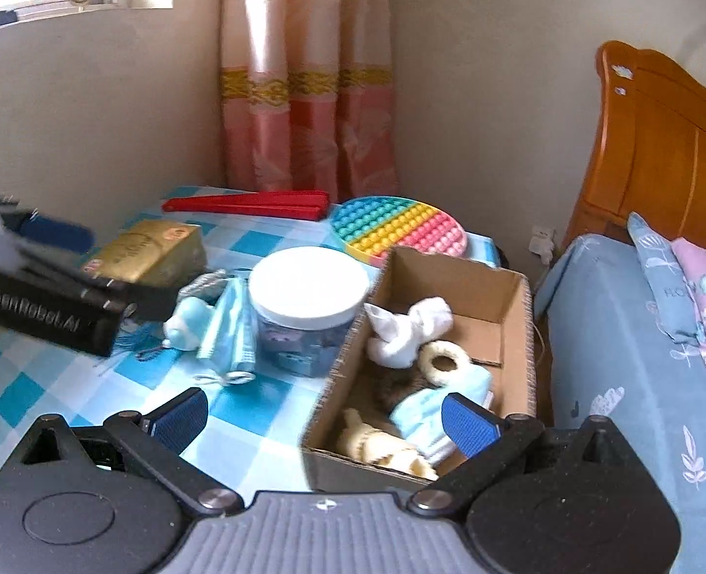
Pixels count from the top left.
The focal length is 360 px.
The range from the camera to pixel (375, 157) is 107 centimeters.
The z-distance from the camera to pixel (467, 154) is 110 centimeters.
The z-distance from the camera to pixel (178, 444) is 10 centimeters.
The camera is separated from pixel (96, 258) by 33 centimeters.
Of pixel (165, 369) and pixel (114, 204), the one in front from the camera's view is pixel (165, 369).
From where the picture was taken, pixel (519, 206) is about 114 centimeters away.
